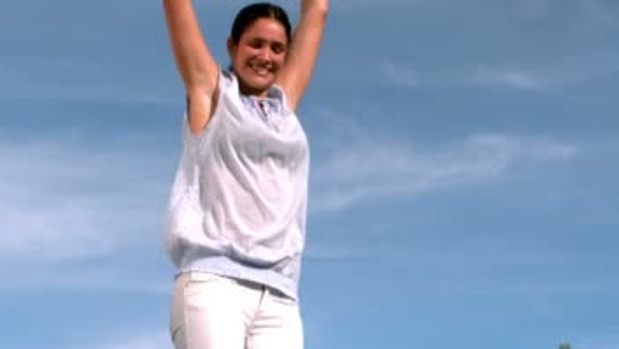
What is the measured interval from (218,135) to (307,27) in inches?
38.5

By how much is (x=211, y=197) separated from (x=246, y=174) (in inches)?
6.8

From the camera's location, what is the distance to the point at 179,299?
187 inches

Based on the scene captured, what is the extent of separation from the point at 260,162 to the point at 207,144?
233mm

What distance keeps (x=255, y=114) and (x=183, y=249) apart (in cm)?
67

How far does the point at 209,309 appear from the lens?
182 inches

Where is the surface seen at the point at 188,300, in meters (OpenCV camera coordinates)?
(-0.48, 0.50, 4.69)

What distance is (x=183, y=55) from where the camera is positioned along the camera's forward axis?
201 inches

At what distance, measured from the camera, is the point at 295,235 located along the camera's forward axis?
5005mm

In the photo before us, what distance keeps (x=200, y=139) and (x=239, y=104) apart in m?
0.22

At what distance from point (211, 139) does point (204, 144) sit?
43 mm

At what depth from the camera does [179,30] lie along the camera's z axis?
16.7 ft

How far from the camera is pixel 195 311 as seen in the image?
4.66m

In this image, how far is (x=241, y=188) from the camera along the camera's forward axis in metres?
4.93

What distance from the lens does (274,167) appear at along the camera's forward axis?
502cm

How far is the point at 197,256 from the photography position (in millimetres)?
4794

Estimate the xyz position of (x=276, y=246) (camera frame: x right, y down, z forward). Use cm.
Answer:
(-14, 30, 488)

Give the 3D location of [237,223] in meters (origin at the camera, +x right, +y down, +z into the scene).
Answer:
(-0.29, 0.20, 4.84)
